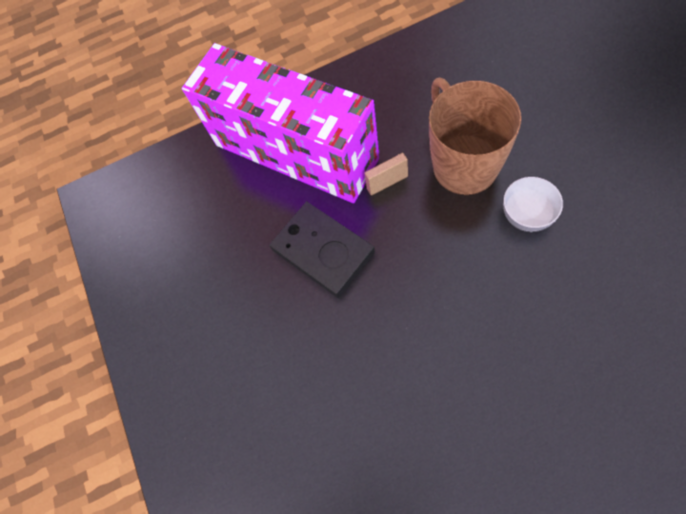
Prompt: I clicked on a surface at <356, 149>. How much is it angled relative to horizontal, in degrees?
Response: Roughly 90 degrees.

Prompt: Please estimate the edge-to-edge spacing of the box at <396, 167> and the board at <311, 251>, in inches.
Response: Roughly 2.3 in.

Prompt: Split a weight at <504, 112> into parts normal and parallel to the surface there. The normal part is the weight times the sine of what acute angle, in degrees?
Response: Roughly 3 degrees.

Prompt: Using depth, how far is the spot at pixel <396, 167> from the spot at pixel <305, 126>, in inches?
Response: Roughly 5.1 in.

